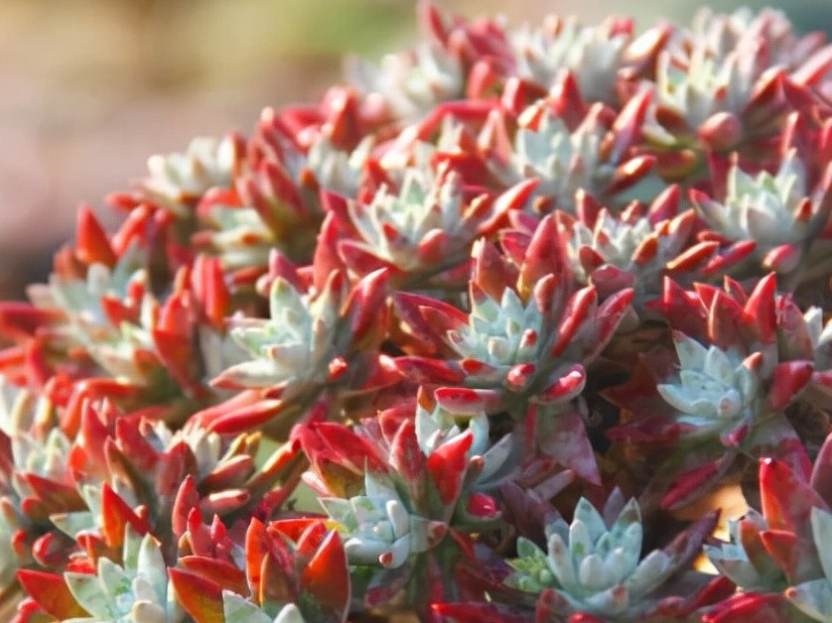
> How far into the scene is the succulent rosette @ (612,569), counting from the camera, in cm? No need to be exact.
Roughly 34 cm from the viewpoint.
